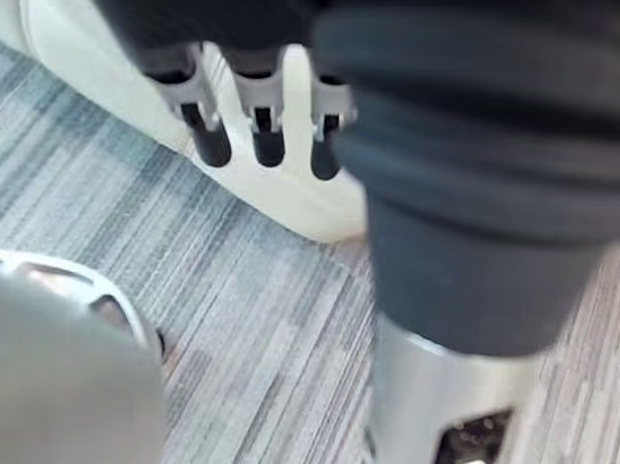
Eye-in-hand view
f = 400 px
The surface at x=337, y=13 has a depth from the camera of 2.8 inches.
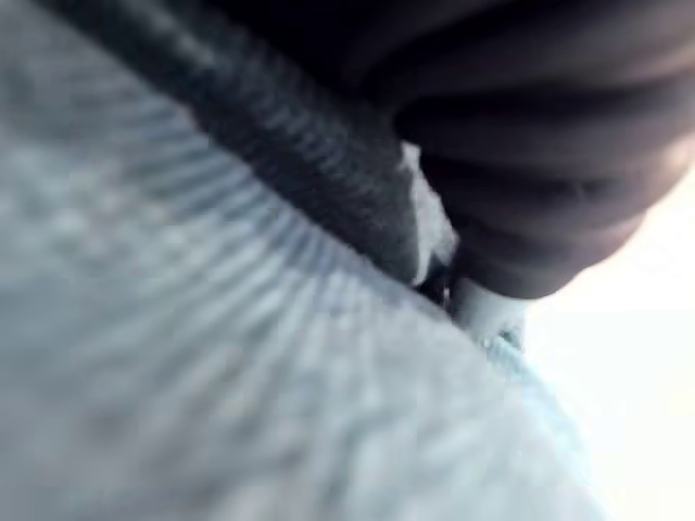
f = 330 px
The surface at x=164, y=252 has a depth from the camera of 2.7 inches.
